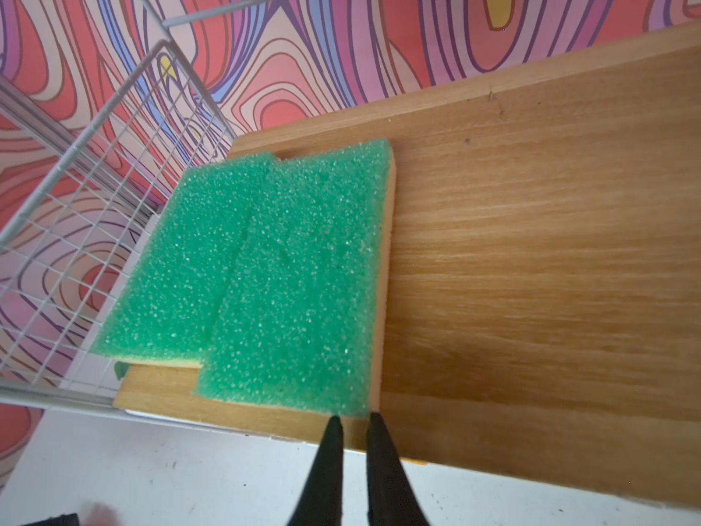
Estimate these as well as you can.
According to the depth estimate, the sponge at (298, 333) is 4.4 inches from the camera.
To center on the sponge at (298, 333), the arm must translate left.
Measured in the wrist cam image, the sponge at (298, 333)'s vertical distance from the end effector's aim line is 0.6 inches up.
